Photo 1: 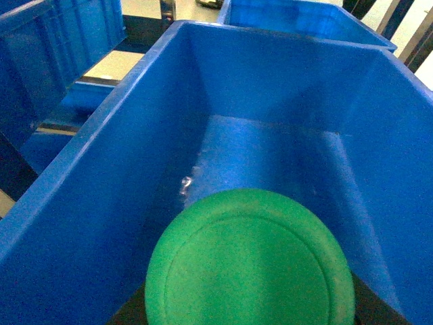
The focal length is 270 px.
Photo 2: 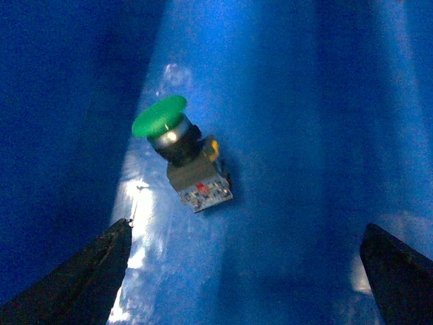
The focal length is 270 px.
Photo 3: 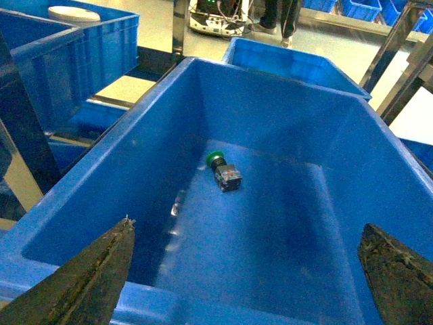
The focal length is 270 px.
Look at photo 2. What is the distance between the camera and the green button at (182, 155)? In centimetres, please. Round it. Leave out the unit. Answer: 16
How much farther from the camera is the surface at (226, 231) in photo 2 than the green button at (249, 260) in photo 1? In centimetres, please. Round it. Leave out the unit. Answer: 15
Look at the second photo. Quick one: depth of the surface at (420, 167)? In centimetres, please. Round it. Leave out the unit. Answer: 23
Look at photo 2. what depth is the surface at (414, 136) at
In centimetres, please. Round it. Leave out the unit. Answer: 24
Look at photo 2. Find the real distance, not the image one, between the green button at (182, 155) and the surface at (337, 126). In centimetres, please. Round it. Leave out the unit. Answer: 15
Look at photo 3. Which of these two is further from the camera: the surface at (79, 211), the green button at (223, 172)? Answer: green button at (223, 172)
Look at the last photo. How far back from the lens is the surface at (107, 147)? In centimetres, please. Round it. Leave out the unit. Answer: 24
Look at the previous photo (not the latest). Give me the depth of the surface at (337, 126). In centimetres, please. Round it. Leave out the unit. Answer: 24
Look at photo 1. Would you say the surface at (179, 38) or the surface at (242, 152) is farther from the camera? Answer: surface at (242, 152)
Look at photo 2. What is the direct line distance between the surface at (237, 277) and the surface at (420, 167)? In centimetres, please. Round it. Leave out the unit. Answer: 18
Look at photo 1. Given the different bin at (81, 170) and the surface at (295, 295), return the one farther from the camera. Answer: different bin at (81, 170)
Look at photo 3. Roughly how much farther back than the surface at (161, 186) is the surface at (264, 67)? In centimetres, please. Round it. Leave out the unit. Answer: 50
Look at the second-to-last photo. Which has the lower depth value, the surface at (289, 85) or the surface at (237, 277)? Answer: surface at (237, 277)
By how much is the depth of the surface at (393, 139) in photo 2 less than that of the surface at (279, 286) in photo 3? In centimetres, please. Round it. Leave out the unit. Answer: 13
